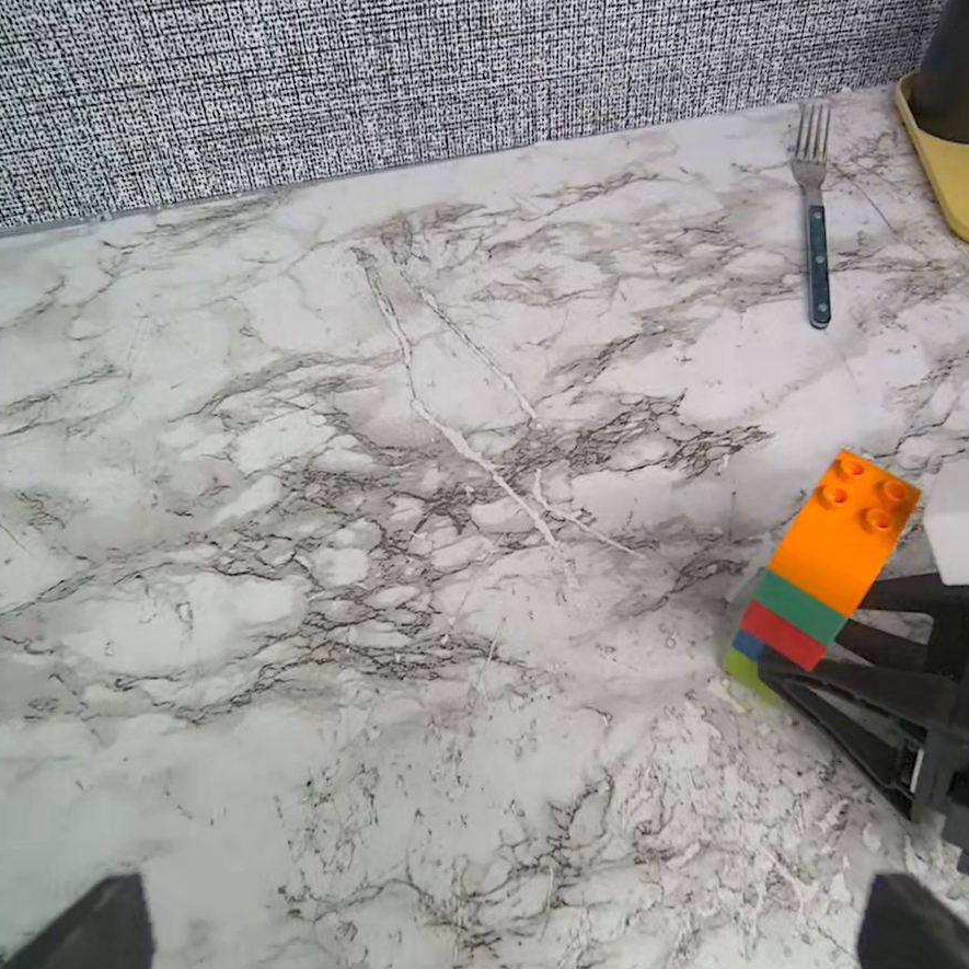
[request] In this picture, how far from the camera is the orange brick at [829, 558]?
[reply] Somewhere near 25.5 cm.
